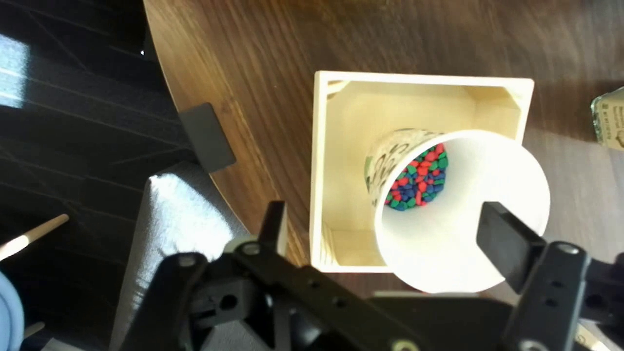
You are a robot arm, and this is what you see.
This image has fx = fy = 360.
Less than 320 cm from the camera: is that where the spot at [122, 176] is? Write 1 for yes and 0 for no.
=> 1
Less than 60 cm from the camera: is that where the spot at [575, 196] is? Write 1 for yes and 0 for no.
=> 1
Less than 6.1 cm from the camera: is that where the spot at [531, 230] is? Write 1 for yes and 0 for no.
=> 0
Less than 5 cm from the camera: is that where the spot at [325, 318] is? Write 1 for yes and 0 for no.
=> 0
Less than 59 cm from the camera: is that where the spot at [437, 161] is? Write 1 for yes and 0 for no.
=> 1
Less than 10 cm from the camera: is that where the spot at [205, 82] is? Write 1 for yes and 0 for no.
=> 0
